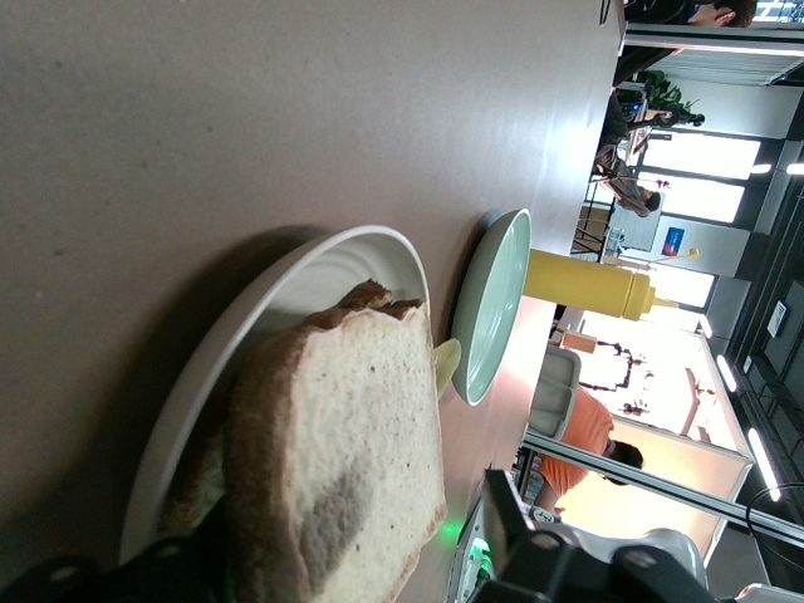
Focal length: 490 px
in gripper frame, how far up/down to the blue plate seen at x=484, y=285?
Up by 5.9 cm

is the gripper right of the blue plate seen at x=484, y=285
No

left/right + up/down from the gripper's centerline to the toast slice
Left by 1.1 cm and up by 1.6 cm

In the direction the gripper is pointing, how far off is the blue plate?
24.0 cm

